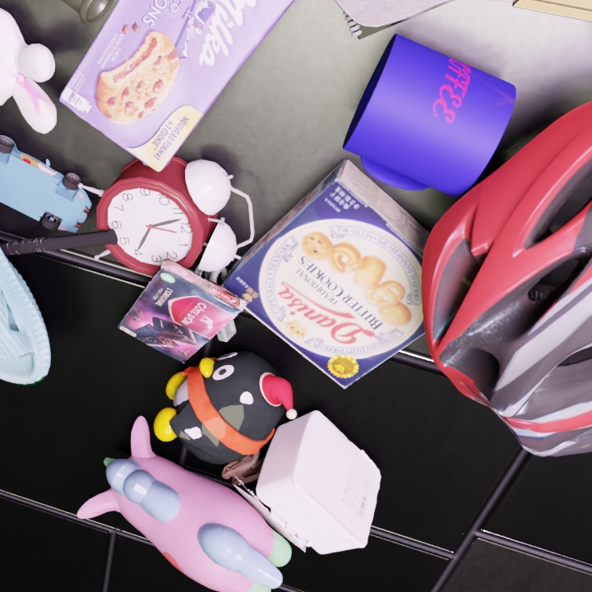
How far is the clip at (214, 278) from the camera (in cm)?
66.7
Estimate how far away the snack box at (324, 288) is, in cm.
61.2
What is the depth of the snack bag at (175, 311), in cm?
65.5
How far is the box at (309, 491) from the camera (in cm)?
73.5
